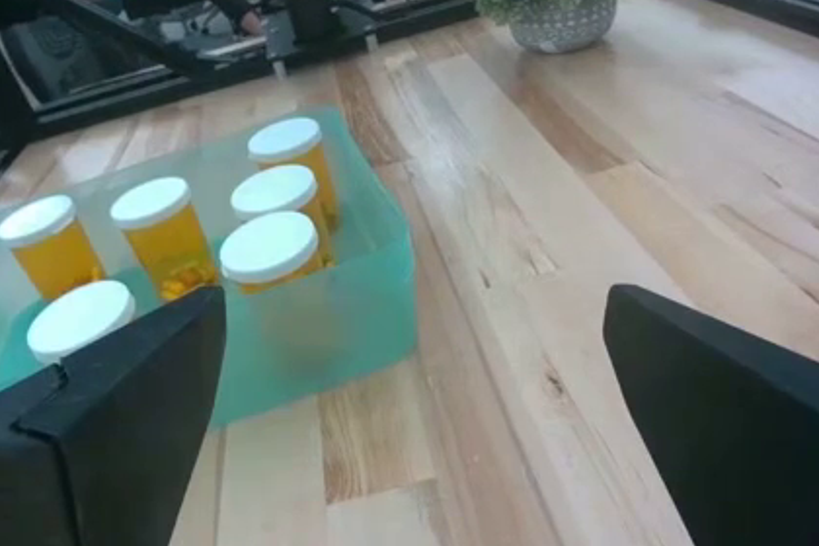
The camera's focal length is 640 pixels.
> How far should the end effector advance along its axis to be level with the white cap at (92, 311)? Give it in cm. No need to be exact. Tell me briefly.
Looks like 14 centimetres.
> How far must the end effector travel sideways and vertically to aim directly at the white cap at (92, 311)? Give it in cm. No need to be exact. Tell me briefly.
Approximately 12 centimetres left and 8 centimetres down.
